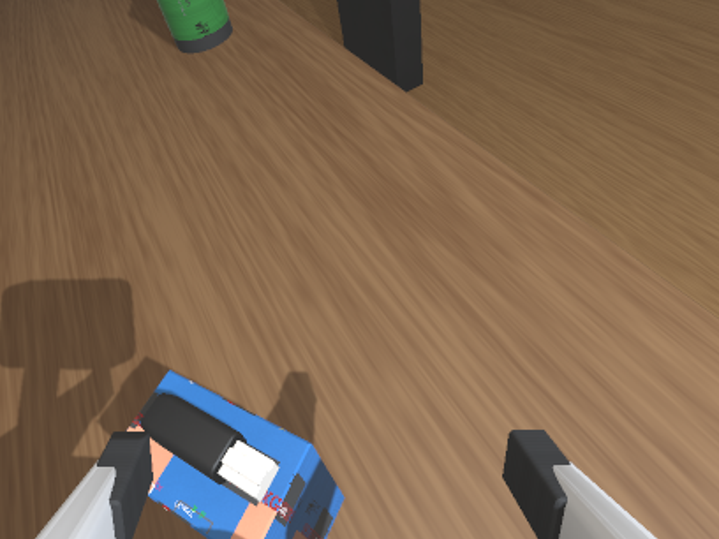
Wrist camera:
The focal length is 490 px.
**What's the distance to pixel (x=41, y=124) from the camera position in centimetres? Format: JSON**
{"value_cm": 46.5}

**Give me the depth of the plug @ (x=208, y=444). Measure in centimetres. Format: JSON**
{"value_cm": 15.5}

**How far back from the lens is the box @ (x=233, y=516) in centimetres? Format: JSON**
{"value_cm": 15.5}

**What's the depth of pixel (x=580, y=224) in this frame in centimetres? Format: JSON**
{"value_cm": 30.3}

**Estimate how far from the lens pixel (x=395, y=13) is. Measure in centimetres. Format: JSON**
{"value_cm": 136.0}

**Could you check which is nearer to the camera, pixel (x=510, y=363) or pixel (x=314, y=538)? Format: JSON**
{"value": "pixel (x=314, y=538)"}

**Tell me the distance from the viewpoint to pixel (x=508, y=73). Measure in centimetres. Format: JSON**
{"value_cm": 156.6}

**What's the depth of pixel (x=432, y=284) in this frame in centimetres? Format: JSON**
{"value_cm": 29.0}

